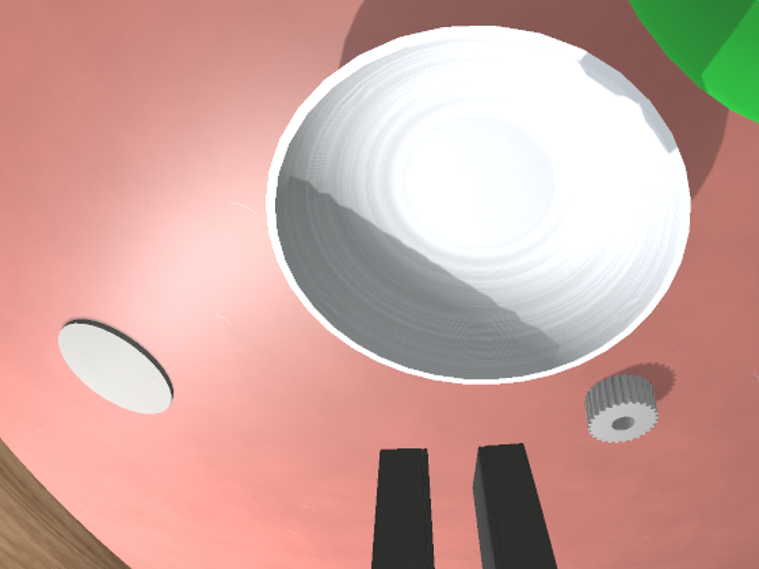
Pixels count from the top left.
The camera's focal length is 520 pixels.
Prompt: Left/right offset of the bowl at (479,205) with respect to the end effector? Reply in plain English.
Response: It's 1.9 cm right.

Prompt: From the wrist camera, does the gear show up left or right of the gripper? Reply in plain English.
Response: I'd say right.

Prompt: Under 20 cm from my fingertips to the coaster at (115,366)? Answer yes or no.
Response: No

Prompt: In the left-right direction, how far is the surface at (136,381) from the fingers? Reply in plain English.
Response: Close to 18.3 cm left.

